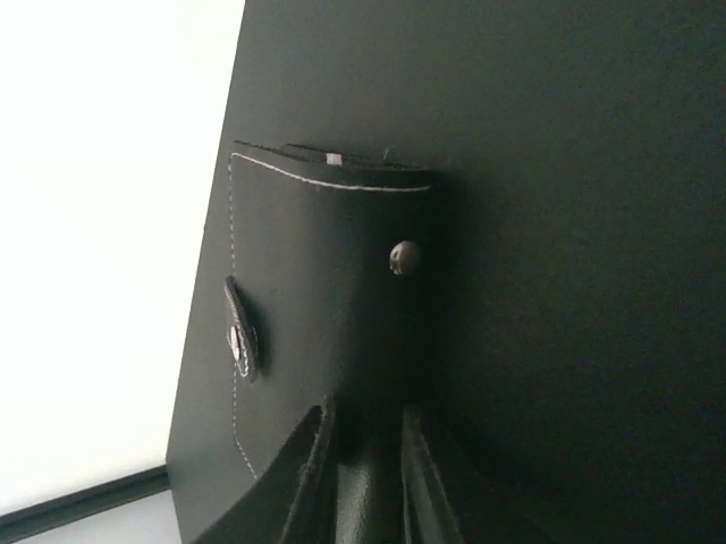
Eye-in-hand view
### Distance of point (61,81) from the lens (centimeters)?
approx. 17.4 cm

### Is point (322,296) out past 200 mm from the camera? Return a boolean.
false

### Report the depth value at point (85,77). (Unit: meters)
approx. 0.176 m

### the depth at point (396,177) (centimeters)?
approx. 7.9 cm

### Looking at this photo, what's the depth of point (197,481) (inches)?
approx. 15.4 in

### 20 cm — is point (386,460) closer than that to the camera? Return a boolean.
true

